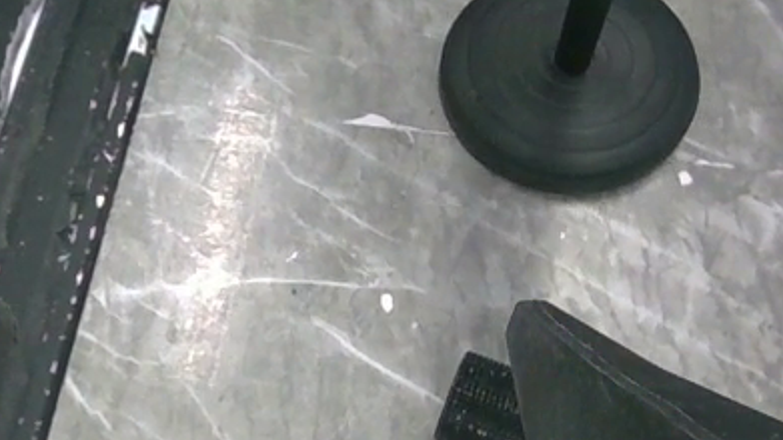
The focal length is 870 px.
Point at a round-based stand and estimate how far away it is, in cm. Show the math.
Location: (567, 133)
Edges: (445, 48), (691, 115)
Span in pixels = sqrt((691 - 445)^2 + (115 - 48)^2) = 255 px
Real span ≈ 11.1 cm
Depth = focal length * real span / span in pixels = 870 * 11.1 / 255 = 37.9 cm
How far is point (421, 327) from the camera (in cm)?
37.1
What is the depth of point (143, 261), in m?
0.397
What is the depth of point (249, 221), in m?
0.399
